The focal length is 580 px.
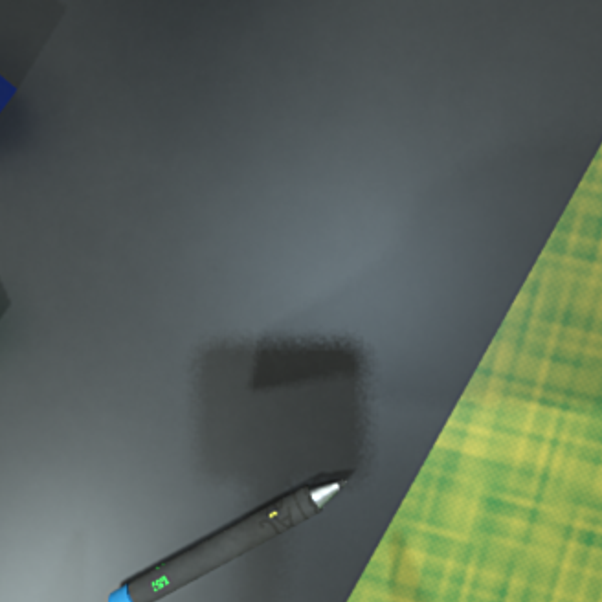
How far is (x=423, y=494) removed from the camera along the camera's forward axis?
0.639 feet

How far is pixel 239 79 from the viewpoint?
0.205 metres

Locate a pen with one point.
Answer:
(222, 547)

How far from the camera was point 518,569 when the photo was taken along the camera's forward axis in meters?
0.192

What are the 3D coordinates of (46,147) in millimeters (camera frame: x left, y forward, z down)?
(88, 206, -52)

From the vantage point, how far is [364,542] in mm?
192

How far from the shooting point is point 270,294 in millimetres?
200

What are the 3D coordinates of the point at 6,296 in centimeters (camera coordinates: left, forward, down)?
(10.4, 20.3, -0.1)

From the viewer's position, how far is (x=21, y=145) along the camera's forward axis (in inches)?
8.12

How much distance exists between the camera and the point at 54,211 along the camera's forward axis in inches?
8.04

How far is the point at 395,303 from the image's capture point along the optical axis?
198 mm
